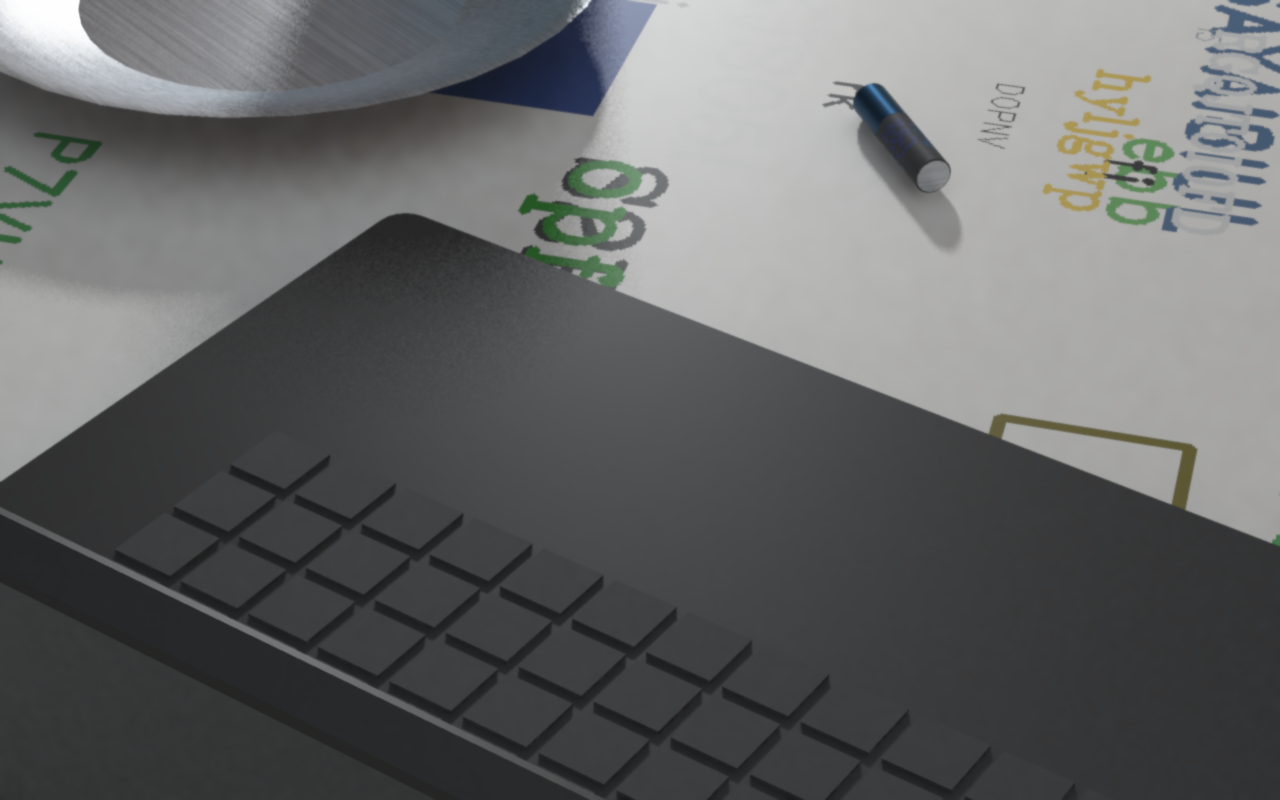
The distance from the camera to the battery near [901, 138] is 31.3 inches.
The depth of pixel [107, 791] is 16.3 inches.
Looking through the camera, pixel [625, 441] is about 26.6 inches away.
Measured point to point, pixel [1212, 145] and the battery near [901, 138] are 3.5 inches apart.
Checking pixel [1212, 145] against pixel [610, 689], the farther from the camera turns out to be pixel [1212, 145].
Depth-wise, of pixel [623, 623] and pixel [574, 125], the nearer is pixel [623, 623].
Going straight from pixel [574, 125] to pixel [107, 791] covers 16.9 inches.
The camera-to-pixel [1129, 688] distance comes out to 23.9 inches.
